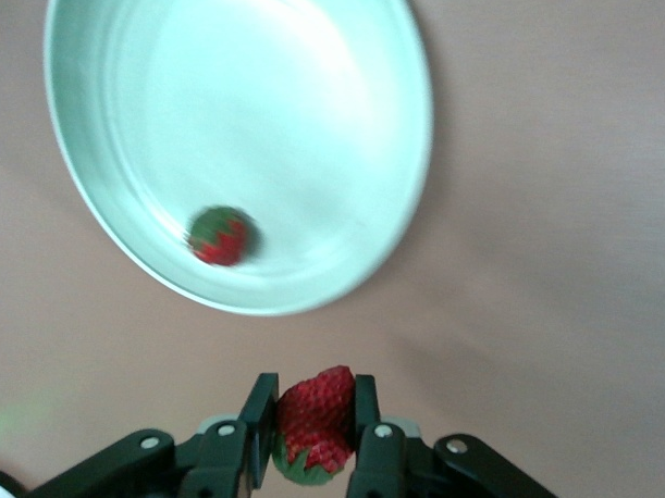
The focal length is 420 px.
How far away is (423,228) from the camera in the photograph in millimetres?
211

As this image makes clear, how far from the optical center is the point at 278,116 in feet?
0.684

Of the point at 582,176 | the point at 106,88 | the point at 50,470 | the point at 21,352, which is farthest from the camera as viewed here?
the point at 50,470

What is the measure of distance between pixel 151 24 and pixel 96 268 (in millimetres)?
170

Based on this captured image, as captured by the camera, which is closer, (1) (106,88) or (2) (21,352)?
(1) (106,88)

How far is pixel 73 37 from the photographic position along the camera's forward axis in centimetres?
21.2

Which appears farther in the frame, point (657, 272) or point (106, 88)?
point (106, 88)

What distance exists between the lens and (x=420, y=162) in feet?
0.584

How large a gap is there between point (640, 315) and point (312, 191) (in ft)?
0.552

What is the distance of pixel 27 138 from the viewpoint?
0.895 feet

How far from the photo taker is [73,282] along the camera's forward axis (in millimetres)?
309

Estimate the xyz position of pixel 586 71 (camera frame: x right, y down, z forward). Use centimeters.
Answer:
(10.2, -7.2, 16.7)

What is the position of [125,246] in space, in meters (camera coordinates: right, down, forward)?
(-0.119, -0.001, 0.245)

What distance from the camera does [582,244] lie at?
0.624ft

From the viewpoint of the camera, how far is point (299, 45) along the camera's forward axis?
0.192 metres

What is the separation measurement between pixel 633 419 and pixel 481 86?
18.6cm

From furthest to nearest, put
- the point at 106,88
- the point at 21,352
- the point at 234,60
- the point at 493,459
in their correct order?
1. the point at 21,352
2. the point at 106,88
3. the point at 234,60
4. the point at 493,459

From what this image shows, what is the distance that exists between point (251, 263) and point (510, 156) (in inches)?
5.75

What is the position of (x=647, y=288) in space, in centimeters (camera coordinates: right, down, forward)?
(14.4, 1.8, 18.8)

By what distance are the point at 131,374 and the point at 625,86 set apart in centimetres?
35.7

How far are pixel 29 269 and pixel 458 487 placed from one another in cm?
34.1

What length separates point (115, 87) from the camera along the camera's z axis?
22.6cm

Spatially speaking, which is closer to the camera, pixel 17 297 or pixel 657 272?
pixel 657 272
